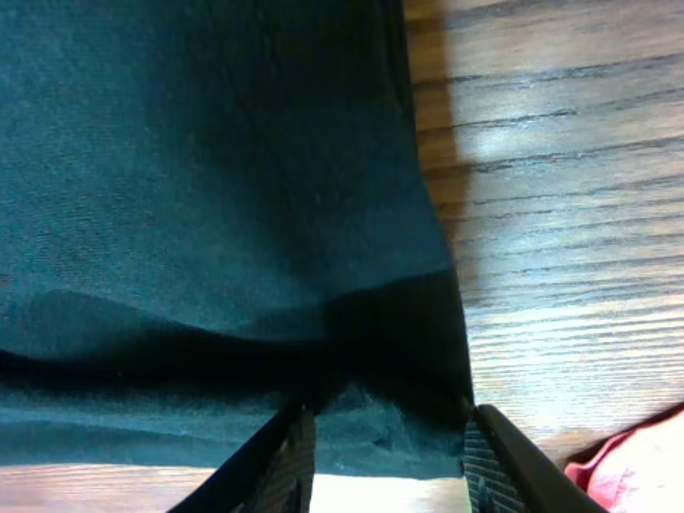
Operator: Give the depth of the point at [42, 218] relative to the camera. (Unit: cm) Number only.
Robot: 9.9
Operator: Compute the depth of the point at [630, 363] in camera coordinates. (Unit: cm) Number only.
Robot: 13.0
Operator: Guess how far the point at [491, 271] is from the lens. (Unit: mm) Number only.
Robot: 110
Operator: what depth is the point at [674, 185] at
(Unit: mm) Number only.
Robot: 84
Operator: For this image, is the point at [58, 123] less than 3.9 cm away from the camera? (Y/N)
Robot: N
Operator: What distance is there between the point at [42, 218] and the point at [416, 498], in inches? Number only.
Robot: 9.1
